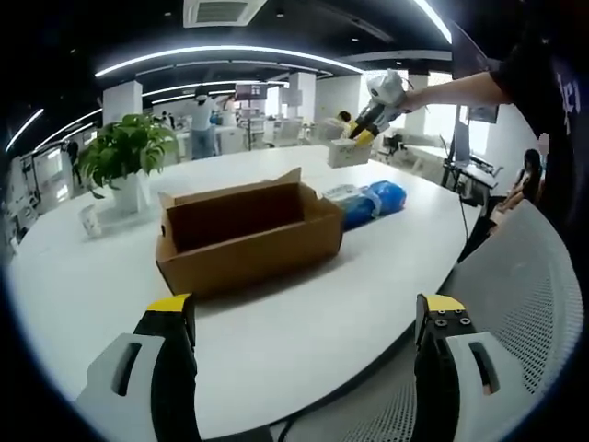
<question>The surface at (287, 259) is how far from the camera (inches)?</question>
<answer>~11.5 in</answer>
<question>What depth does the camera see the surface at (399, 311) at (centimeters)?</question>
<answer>~23.7 cm</answer>
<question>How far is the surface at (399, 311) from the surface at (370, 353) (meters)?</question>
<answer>~0.084 m</answer>
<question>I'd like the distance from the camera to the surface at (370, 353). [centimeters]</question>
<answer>~18.5 cm</answer>
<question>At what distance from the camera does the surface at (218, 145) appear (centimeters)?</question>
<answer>~286.4 cm</answer>
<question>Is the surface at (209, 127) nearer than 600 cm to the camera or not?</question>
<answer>yes</answer>
